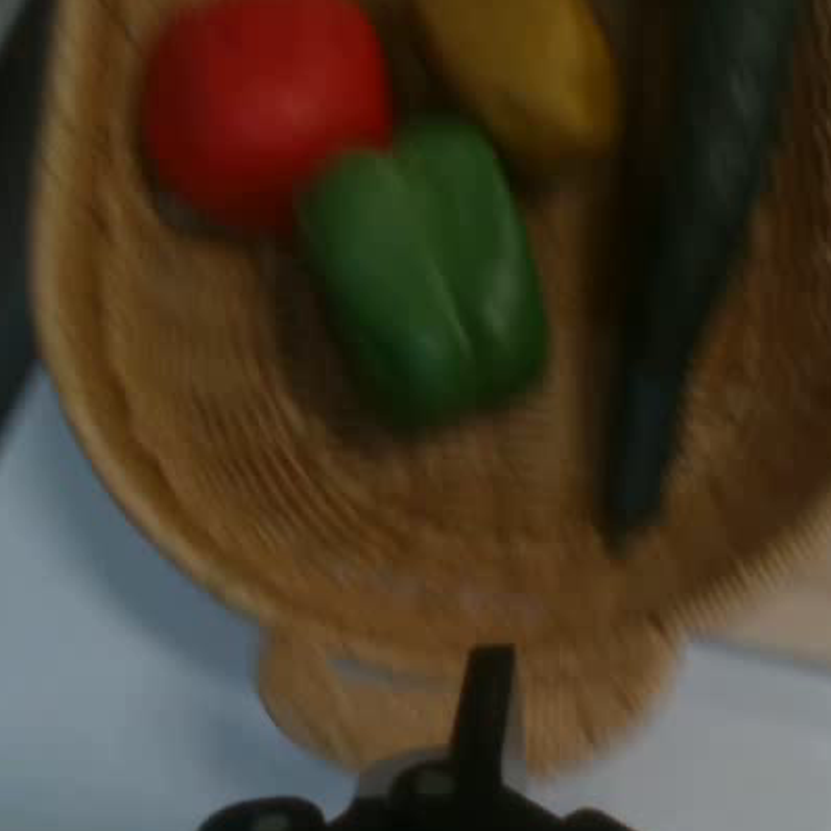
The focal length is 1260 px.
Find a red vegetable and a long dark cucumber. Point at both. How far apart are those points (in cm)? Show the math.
Red vegetable: pixel (262, 95), depth ≈ 37.4 cm
Long dark cucumber: pixel (698, 207), depth ≈ 37.4 cm
Offset across the image ≈ 13.3 cm
Depth offset = 37.4 - 37.4 = 0.0 cm
Total distance = √(offset across the image² + depth offset²) = √(13.3² + 0.0²) = 13.3 cm
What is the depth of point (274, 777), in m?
0.395
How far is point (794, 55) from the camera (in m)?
0.416
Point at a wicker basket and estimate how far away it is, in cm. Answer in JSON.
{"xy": [207, 523], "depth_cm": 37.9}
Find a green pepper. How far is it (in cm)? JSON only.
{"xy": [424, 270], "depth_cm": 36.8}
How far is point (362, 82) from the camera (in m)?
0.389
